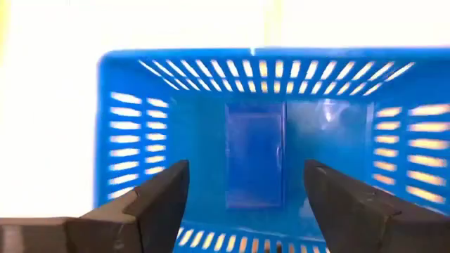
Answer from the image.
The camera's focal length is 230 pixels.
> Check the distance from my fingertips to the blue tray at <120, 140>.
A) 69 millimetres
B) 334 millimetres
C) 152 millimetres
A) 69 millimetres
